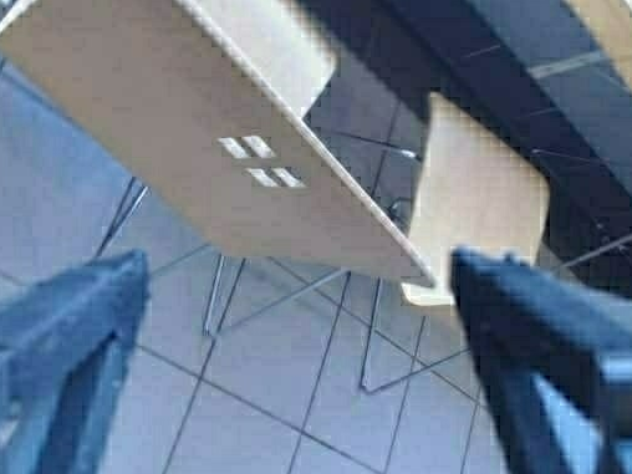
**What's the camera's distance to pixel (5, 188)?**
1.22 m

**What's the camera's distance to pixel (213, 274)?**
1.46 m

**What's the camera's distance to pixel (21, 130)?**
1.25 m

